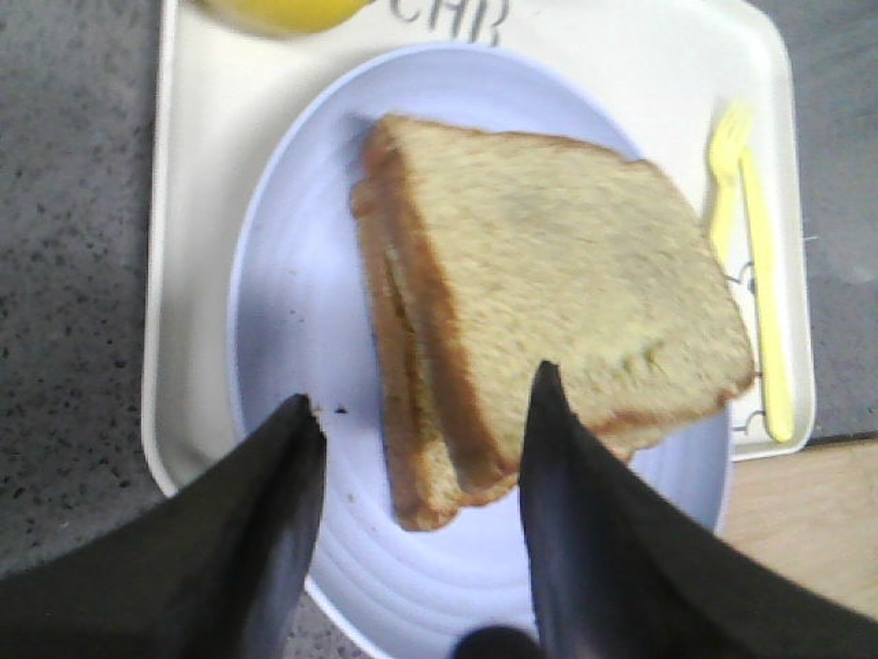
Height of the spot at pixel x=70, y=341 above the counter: 0in.
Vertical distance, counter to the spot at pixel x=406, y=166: 2in.
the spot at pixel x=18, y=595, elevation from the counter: 5in.
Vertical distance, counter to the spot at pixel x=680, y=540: 6in.
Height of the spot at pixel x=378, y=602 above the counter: 1in.
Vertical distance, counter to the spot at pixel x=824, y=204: 0in.
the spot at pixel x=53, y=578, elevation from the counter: 5in.
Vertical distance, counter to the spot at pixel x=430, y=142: 2in.
